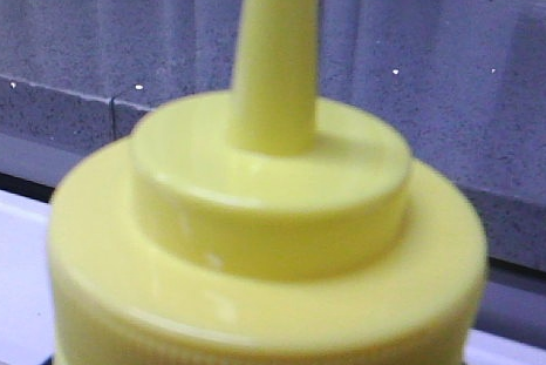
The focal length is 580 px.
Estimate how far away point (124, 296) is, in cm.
6.3
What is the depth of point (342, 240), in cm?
6.6
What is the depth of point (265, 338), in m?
0.060
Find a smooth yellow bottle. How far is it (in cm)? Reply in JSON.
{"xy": [268, 275], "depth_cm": 6.5}
